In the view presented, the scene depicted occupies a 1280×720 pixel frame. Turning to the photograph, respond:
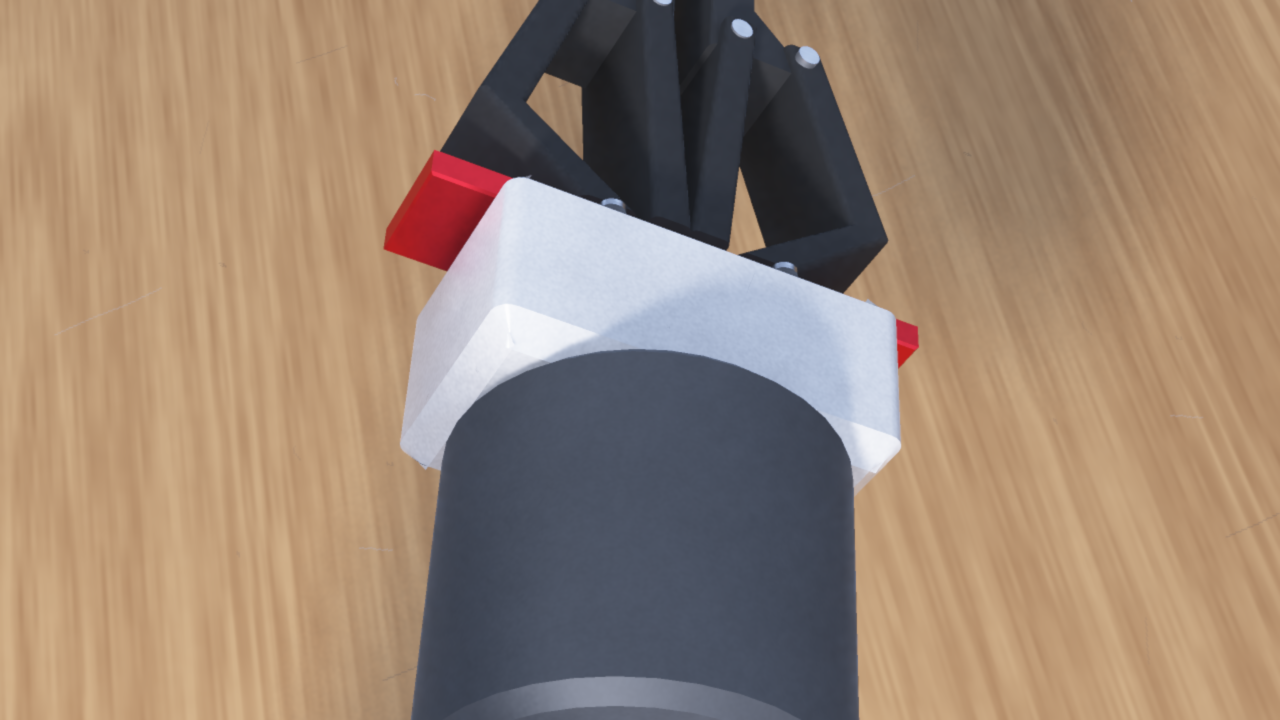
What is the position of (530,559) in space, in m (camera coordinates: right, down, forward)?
(-0.016, 0.030, 0.339)

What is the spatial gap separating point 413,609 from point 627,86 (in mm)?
323

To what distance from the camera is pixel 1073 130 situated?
0.844m

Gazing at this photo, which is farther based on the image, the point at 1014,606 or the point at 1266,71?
the point at 1266,71

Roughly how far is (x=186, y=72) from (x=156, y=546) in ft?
0.705

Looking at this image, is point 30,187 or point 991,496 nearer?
point 991,496

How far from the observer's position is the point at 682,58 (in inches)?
17.99

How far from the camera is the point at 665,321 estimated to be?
1.238 ft

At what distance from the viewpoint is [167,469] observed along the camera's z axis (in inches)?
29.63

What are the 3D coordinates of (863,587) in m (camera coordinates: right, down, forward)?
(0.071, 0.072, 0.723)

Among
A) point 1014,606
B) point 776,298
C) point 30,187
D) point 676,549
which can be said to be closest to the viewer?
point 676,549

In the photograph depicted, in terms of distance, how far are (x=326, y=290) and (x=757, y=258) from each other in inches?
16.13

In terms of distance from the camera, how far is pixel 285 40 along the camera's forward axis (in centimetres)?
87.5

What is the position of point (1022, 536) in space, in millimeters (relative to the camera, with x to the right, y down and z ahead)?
(124, 57, 734)

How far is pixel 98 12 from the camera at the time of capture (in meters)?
0.885

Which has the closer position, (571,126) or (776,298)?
(776,298)

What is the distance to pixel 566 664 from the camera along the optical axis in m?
0.324

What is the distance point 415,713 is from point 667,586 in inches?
1.79

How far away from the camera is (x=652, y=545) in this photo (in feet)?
1.101

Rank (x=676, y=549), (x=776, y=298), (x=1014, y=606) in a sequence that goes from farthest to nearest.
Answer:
(x=1014, y=606), (x=776, y=298), (x=676, y=549)

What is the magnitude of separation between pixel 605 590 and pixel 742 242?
1.602 feet

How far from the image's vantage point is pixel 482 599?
34.0 cm

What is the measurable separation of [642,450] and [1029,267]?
0.479m
